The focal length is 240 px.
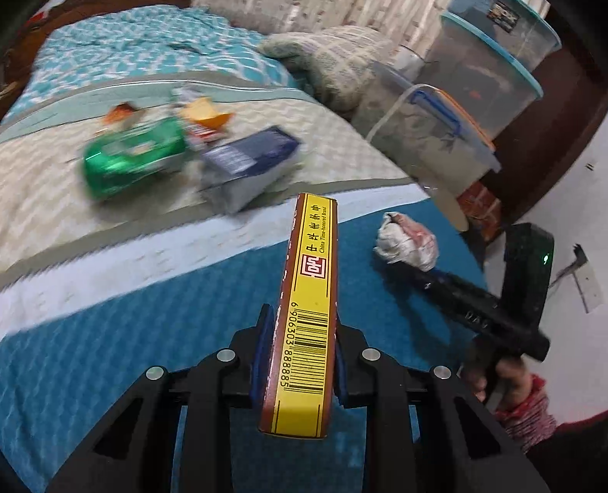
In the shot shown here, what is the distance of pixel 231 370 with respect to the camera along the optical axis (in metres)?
0.067

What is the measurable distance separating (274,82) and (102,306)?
0.699 metres

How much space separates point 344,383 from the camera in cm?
6.5

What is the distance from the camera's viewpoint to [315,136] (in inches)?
14.94

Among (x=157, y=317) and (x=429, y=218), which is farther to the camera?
(x=429, y=218)

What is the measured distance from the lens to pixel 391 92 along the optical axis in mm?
525

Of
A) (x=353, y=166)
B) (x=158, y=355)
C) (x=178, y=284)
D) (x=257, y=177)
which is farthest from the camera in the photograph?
(x=353, y=166)

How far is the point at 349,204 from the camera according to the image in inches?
11.25

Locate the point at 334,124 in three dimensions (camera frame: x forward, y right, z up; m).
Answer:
(0.464, 0.067, 0.265)

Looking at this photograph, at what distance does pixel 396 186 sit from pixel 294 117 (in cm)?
22.6

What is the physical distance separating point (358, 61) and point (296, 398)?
821mm

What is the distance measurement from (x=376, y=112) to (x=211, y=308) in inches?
26.75

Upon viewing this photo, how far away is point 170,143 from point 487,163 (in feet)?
2.303

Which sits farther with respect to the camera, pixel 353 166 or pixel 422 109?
pixel 422 109

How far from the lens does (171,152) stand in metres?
0.160

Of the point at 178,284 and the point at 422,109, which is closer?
the point at 178,284

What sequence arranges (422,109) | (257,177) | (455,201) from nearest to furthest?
(257,177), (422,109), (455,201)

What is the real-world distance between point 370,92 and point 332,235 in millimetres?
666

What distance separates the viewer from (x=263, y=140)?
20.6 centimetres

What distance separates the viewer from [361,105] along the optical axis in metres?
0.615

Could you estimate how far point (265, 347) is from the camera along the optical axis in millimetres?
82

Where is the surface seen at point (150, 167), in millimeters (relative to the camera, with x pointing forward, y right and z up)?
(144, -115, 61)

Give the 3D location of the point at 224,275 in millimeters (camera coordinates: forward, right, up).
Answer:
(164, -57, -21)
